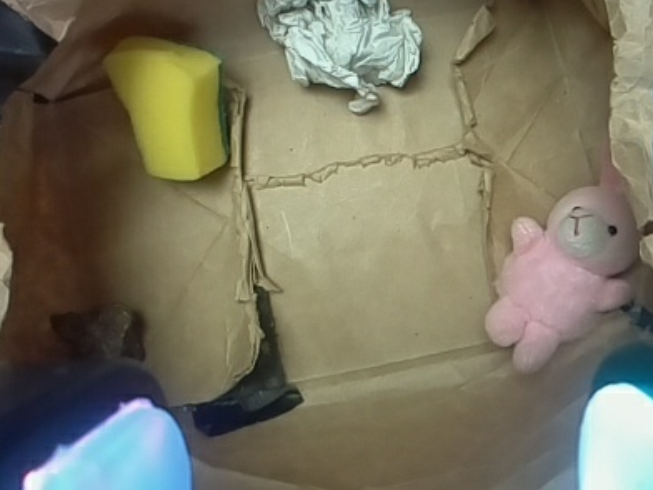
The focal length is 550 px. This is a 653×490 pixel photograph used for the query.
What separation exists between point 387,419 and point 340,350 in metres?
0.037

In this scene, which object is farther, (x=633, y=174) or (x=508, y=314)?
(x=508, y=314)

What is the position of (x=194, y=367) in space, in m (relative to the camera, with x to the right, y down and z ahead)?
(-0.062, 0.058, 0.267)

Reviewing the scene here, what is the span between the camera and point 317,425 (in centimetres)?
25.4

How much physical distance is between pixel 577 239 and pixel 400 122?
9.7 cm

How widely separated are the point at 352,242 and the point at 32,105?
158mm

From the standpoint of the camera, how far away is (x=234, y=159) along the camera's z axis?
0.257 metres

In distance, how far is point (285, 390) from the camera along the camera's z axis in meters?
0.263

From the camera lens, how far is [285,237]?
26.1cm

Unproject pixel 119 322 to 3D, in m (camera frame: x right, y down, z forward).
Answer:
(-0.094, 0.035, 0.258)

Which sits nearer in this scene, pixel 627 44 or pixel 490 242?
pixel 627 44

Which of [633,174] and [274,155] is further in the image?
[274,155]

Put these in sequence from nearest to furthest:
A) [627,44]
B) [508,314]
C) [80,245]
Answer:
[627,44]
[508,314]
[80,245]

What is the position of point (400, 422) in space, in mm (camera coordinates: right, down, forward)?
(32, 77, 242)

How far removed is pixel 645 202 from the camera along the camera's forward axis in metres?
0.149

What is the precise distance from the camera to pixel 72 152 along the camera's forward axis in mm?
270

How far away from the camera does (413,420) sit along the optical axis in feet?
0.793

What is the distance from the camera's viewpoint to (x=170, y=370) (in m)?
0.269

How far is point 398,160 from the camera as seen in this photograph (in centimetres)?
25.4

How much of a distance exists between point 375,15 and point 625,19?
12.0 centimetres

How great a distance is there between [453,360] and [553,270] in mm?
66

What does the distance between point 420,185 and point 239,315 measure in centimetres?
10.4

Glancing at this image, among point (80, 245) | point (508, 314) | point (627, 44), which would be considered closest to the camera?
point (627, 44)
